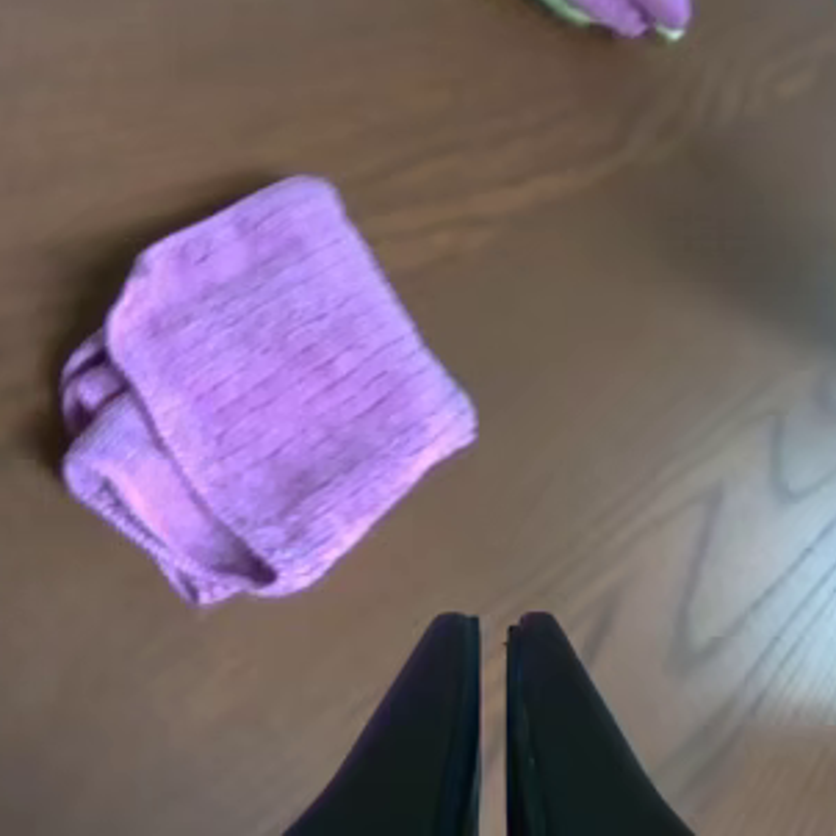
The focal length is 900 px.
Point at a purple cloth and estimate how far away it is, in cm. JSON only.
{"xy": [267, 408], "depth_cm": 31.0}
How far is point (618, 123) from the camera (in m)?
0.59
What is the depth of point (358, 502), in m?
0.30
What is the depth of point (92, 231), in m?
0.35
